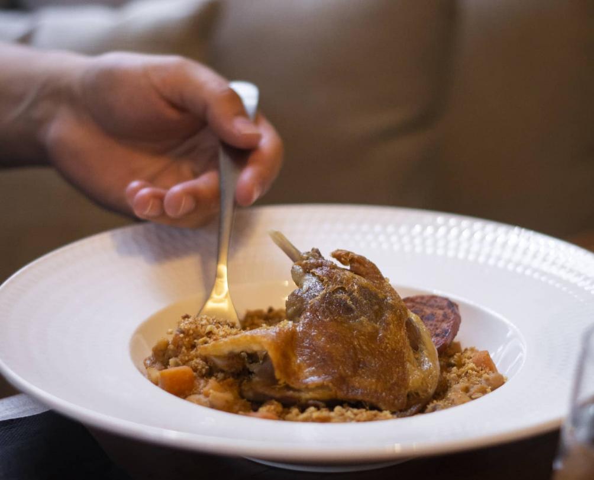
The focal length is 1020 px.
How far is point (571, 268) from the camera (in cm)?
53.2
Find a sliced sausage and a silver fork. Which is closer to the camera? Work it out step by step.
Sliced sausage: pixel (436, 317), depth ≈ 51.2 cm
Silver fork: pixel (227, 211), depth ≈ 57.3 cm
Depths: 51.2 < 57.3
Closer: sliced sausage
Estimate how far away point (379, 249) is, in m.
0.59
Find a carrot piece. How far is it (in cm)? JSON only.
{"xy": [177, 380], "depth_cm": 45.3}
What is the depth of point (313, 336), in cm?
44.9
